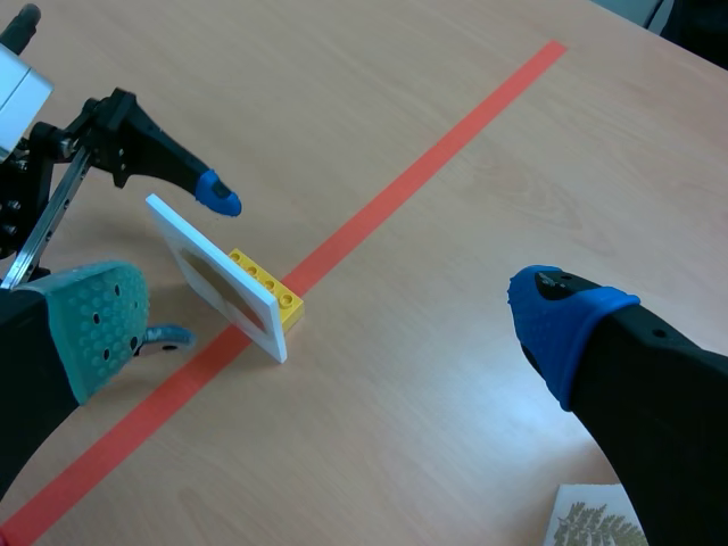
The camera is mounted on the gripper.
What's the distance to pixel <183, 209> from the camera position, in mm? Depth: 347 mm.
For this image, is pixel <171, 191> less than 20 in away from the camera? Yes.
